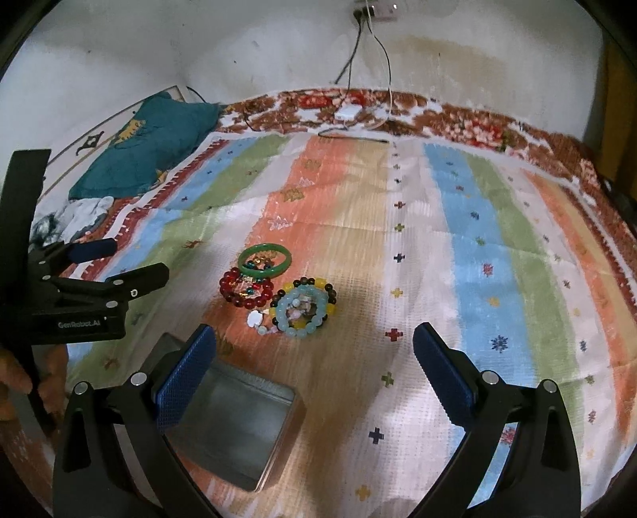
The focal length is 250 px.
Prompt: How big is the depth gap between pixel (341, 82) and pixel (358, 167)?
Response: 30.5 cm

Prompt: How far does the camera sit from pixel (333, 110)?
Response: 77.6 cm

Prompt: Is it the case that pixel (442, 180) lies farther from the camera than pixel (487, 93)? Answer yes or no.
Response: no

Prompt: Which of pixel (441, 357) and pixel (141, 407) is at the greater distance from the camera?
Response: pixel (441, 357)

